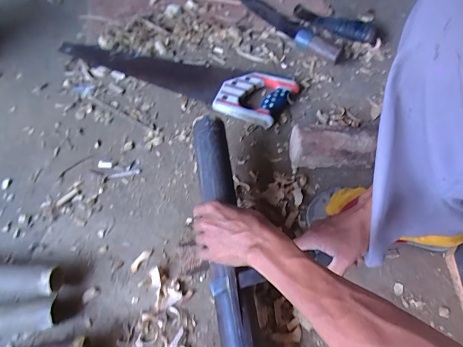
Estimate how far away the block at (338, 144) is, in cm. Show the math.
Opposite edges: (289, 146), (376, 147)
True size ≈ 15.6 cm
Size in the image = √((376 - 289)² + (147 - 146)²) = 87 px
Focal length ≈ 320 px
Depth = focal length × true size / size in the image = 320 × 15.6 / 87 = 57.4 cm
